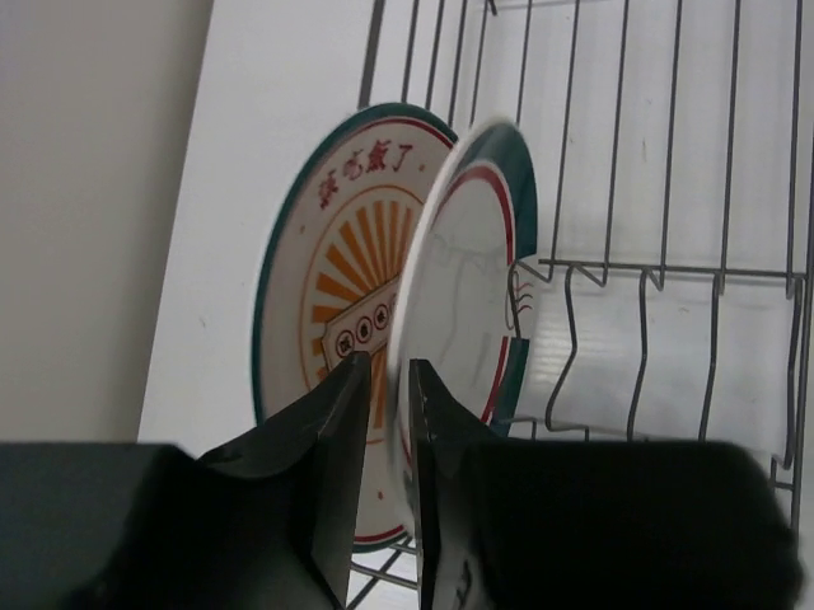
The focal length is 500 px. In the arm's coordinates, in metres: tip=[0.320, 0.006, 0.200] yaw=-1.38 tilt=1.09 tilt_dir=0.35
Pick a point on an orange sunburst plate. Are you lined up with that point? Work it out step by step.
Orange sunburst plate: at (337, 286)
Where the gripper would land if lowered vertically: (484, 386)
Offset right in the image ≈ -0.037 m
Offset up in the image ≈ 0.036 m
Image right, in the arm's axes = (cos(yaw), sin(yaw)) = (cos(-1.38), sin(-1.38)) = (0.190, -0.982)
Image up, in the arm's axes = (-sin(yaw), cos(yaw)) = (0.982, 0.190)
Move = offset right × image right + offset up × image up = -0.037 × (0.190, -0.982) + 0.036 × (0.982, 0.190) = (0.028, 0.043) m
Target = tip + move = (0.320, 0.006) + (0.028, 0.043) = (0.348, 0.049) m
Length of the move = √(0.028² + 0.043²) = 0.051 m
Lined up (within 0.02 m)? 0.051 ≥ 0.02, so no
